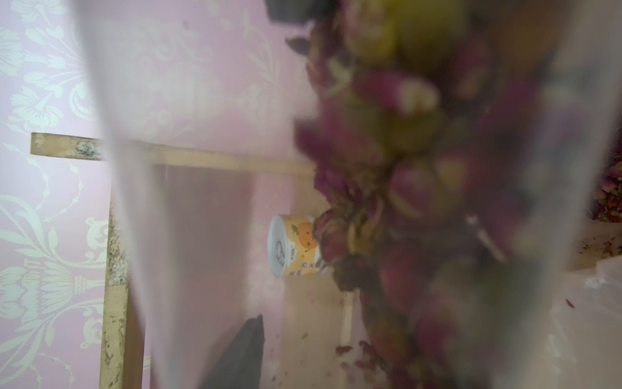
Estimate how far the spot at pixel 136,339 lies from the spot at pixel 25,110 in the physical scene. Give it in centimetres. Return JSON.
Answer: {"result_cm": 31.4}
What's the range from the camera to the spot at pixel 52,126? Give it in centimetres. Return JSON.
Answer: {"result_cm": 35.9}
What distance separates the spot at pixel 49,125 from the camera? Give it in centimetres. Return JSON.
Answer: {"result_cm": 35.8}
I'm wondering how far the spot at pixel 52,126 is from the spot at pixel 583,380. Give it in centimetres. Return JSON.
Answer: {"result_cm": 52.8}
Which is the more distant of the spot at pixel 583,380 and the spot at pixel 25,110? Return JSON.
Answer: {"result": "spot at pixel 25,110"}
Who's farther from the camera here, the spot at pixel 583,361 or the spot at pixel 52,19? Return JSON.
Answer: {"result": "spot at pixel 52,19"}
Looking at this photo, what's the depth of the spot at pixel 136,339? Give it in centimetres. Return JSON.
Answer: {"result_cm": 24.3}
